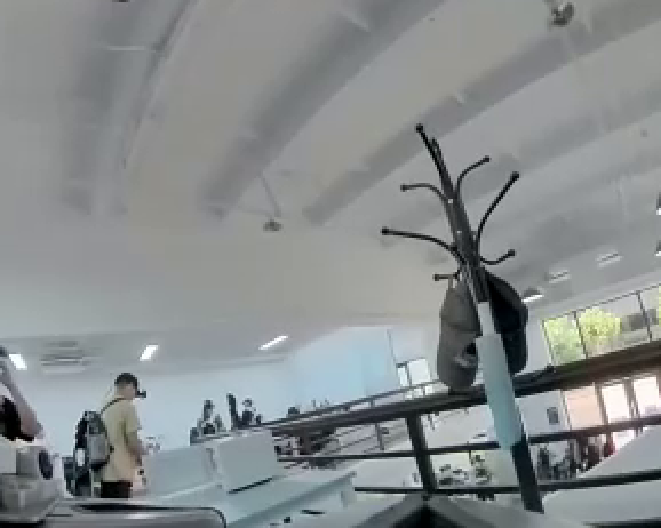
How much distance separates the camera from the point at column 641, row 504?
57.7 in

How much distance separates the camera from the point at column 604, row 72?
114.8 in

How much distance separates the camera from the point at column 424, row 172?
190.2 in

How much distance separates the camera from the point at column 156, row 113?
121.3 in

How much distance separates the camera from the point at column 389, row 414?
58.0 in

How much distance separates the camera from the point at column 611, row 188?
176.2 in

